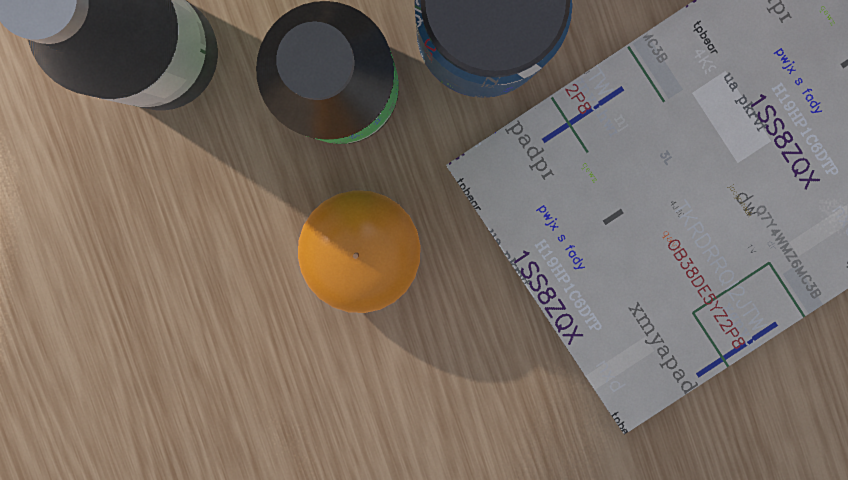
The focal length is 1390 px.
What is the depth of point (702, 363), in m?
0.717
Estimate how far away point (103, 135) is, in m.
0.722
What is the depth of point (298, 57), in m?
0.544
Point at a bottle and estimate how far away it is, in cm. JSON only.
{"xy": [328, 73], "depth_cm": 54.4}
